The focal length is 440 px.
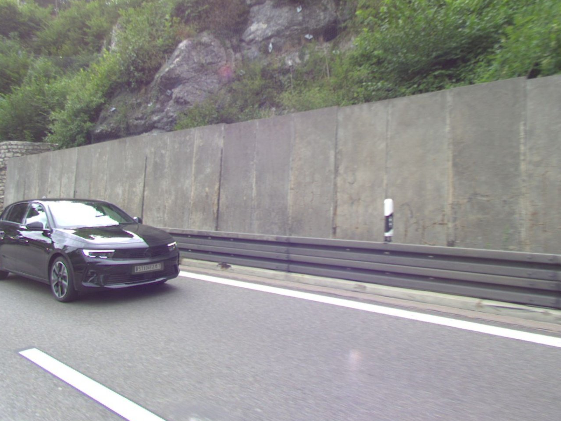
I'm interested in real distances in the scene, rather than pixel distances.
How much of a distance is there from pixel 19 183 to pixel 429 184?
16.2m

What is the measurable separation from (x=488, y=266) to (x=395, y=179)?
6.57 feet

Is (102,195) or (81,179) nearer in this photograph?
(102,195)

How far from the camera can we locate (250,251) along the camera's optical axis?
832 centimetres

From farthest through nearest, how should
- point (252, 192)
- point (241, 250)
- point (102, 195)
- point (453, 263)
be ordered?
point (102, 195) > point (252, 192) > point (241, 250) > point (453, 263)

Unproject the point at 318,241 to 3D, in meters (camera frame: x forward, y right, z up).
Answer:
(7.41, 0.64, -0.51)

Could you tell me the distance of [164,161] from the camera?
1112 cm

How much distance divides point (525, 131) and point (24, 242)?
25.3 ft

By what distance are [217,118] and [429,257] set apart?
8434mm

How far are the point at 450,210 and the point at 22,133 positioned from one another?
33125 millimetres

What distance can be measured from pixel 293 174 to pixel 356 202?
1493 millimetres

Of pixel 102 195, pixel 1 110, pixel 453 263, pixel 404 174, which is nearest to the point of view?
pixel 453 263

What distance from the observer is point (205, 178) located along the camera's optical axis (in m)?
10.2

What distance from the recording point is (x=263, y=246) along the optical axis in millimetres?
8137

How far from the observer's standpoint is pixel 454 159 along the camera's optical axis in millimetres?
6639

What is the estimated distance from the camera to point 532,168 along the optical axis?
6.02m

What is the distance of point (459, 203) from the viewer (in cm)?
658

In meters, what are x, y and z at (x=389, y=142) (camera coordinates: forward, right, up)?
(7.36, 1.81, 1.11)

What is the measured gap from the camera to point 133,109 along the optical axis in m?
16.6

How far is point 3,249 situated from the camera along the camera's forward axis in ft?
23.7

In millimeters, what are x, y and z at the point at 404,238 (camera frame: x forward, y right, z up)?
(6995, 1939, -421)

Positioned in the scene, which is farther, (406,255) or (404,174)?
(404,174)

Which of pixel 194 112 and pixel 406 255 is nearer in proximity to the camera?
pixel 406 255
